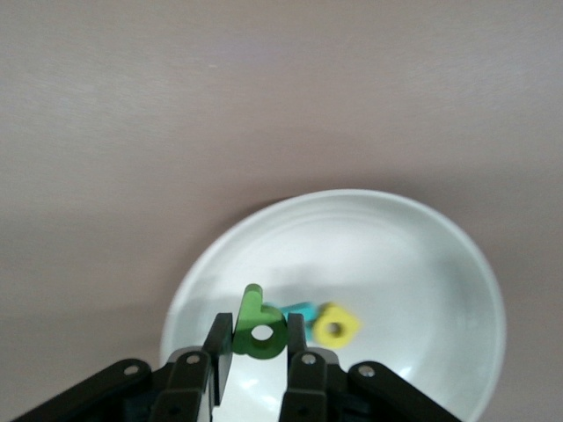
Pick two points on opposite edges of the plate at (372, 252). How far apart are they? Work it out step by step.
True span ≈ 18.3 cm
Opposite edges: (195, 262), (504, 321)
Apparent span = √((504 - 195)² + (321 - 262)²) = 315 px
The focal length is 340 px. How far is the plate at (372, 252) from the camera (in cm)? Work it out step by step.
Distance = focal length × true span / apparent span = 340 × 18.3 / 315 = 19.8 cm
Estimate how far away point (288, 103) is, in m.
0.195
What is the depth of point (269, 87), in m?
0.193
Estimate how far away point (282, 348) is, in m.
0.152
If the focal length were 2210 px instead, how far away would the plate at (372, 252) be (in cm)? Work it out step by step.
Distance = focal length × true span / apparent span = 2210 × 18.3 / 315 = 128.4 cm
